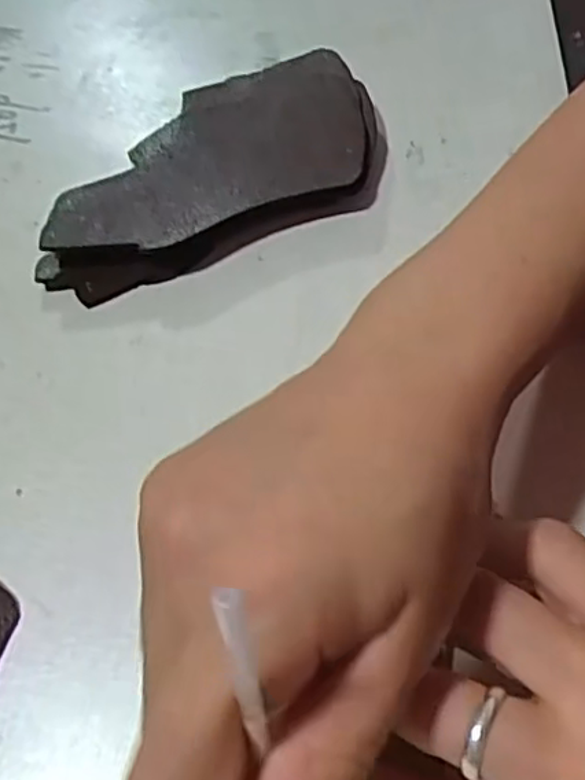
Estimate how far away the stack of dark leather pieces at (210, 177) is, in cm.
34.8
